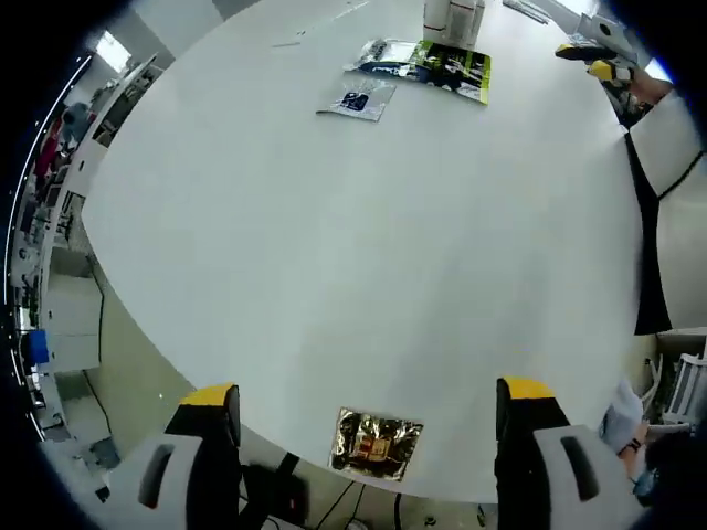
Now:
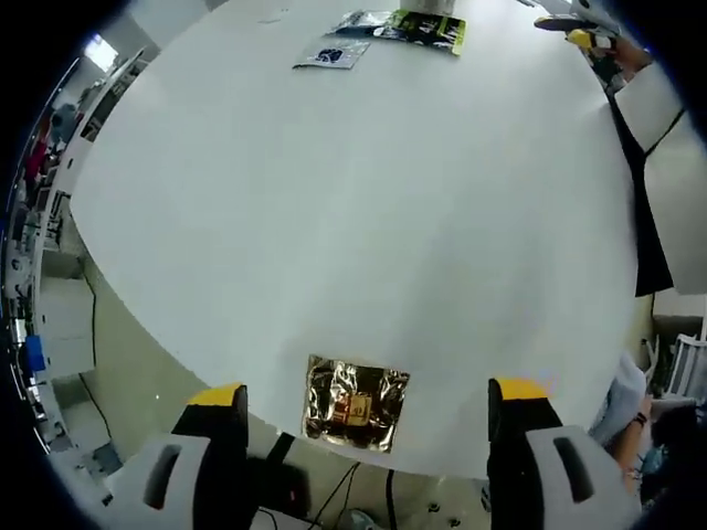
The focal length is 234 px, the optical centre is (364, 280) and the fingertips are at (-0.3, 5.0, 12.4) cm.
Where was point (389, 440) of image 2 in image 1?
[401, 471]
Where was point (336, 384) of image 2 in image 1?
[362, 432]
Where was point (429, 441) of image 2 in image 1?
[434, 471]
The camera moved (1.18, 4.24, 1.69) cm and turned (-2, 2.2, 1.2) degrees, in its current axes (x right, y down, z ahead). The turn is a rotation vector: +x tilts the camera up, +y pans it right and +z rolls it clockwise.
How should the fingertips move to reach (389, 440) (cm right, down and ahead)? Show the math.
In image 1: (401, 471)
Lens distortion: too large to triangulate
Estimated depth ≈ 13.2 cm
Right of the camera ≈ 1.7 cm
Down from the camera ≈ 10.9 cm
Offset = (right, down, depth) - fingertips = (1.7, 10.9, 13.2) - (-0.3, 5.0, 12.4) = (2.0, 5.9, 0.8) cm
Between the fingers? no
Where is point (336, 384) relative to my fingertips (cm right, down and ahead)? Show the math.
In image 1: (362, 432)
Lens distortion: too large to triangulate
Estimated depth ≈ 13.6 cm
Right of the camera ≈ -1.7 cm
Down from the camera ≈ 6.6 cm
Offset = (right, down, depth) - fingertips = (-1.7, 6.6, 13.6) - (-0.3, 5.0, 12.4) = (-1.4, 1.6, 1.2) cm
Between the fingers? maybe
